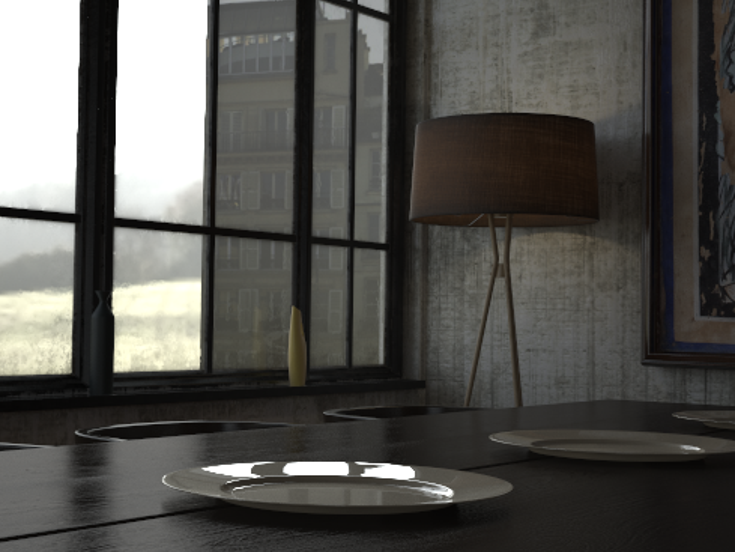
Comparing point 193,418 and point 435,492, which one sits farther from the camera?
point 193,418

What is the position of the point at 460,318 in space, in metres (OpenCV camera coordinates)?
(0.41, 0.19, 5.99)

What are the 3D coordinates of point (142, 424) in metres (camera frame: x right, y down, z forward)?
(-0.59, 0.39, 3.43)

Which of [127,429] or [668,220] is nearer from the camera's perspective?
[127,429]

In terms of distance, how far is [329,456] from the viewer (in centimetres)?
261

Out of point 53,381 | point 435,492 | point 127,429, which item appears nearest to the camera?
point 435,492

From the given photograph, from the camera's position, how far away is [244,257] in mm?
5207

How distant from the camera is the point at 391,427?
334 centimetres

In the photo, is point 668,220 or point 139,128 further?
point 668,220

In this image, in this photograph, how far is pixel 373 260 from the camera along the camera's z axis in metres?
5.94

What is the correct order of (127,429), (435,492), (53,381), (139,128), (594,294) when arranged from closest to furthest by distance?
(435,492)
(127,429)
(53,381)
(139,128)
(594,294)

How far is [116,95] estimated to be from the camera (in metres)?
4.62

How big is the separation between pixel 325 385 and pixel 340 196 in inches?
34.0

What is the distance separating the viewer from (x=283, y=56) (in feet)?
17.8

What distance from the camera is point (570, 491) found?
7.11 ft

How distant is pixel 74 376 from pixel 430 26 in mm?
2571

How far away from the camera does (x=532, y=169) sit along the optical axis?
5.06 metres

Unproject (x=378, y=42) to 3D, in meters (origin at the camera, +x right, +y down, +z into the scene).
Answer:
(0.05, -1.04, 5.98)

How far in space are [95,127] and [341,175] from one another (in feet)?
4.86

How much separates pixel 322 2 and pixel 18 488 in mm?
3917

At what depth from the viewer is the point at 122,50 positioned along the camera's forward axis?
4.67 m

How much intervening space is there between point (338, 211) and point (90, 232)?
1.48m

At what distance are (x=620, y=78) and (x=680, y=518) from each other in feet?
12.9
